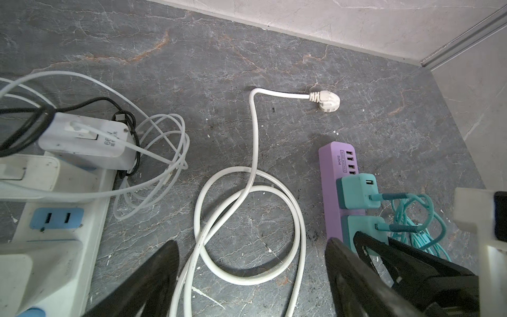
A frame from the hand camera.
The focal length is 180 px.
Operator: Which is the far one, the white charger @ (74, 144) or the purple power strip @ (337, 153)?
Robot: purple power strip
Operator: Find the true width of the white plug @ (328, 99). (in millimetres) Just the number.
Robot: 46
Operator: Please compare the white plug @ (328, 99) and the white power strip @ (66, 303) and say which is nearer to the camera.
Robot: white power strip
